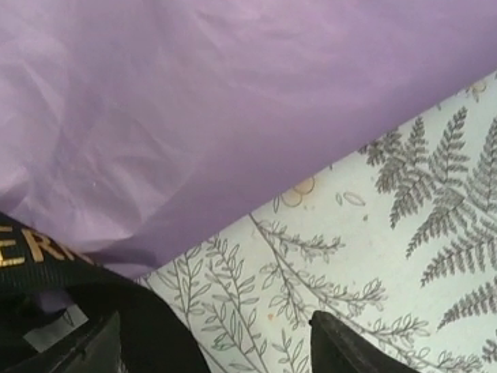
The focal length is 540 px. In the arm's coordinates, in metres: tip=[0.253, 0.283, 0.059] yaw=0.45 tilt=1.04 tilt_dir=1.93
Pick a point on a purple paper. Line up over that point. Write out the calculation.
Purple paper: pixel (150, 78)
Where the gripper would land: (195, 328)
Offset right in the image: about -0.020 m
Offset up in the image: about 0.057 m
Image right, in the arm's axes = (cos(yaw), sin(yaw)) = (cos(0.45), sin(0.45)) = (0.900, 0.435)
Image up, in the arm's axes = (-sin(yaw), cos(yaw)) = (-0.435, 0.900)
Move = offset right * image right + offset up * image up = -0.020 * (0.900, 0.435) + 0.057 * (-0.435, 0.900) = (-0.043, 0.043) m
Target = tip + move = (0.253, 0.283) + (-0.043, 0.043) = (0.210, 0.326) m
Length of the move = sqrt((-0.043)^2 + 0.043^2) = 0.061 m
Already lined up (within 0.02 m)? 0.061 >= 0.02, so no
